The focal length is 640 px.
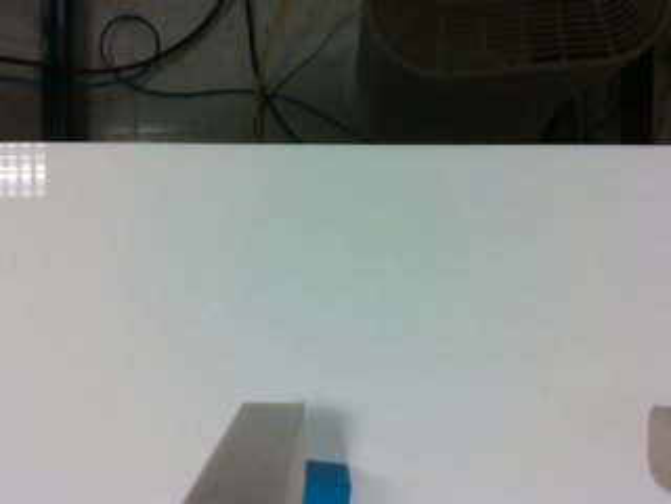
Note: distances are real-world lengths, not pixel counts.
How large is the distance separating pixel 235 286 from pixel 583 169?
0.620ft

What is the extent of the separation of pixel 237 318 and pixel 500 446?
15.1cm

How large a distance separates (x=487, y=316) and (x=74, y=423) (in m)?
0.220

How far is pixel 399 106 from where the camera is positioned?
37.66 inches

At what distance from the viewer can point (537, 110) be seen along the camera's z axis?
98.1 centimetres

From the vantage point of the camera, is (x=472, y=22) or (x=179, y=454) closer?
(x=179, y=454)

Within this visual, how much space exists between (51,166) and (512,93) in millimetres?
698

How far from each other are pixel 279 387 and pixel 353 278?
6.8 cm

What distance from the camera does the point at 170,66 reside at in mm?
1280

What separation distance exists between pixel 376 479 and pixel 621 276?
16.4cm

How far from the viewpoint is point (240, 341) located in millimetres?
333

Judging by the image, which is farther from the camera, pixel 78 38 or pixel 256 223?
pixel 78 38

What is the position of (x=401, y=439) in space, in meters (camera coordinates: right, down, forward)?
(0.033, 0.098, 0.334)

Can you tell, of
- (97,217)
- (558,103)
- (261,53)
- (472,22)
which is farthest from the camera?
(261,53)

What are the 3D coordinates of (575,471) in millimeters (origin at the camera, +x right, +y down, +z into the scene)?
(123, 114, 335)

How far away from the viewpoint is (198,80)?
1.281 m

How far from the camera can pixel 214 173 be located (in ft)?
1.088

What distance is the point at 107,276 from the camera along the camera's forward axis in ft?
1.092

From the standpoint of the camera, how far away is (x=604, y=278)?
33.3 centimetres

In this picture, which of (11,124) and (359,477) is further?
(11,124)

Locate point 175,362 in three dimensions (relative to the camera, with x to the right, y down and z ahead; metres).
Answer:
(-0.084, 0.058, 0.334)

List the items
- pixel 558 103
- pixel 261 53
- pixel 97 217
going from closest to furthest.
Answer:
pixel 97 217, pixel 558 103, pixel 261 53

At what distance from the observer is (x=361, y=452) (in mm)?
335
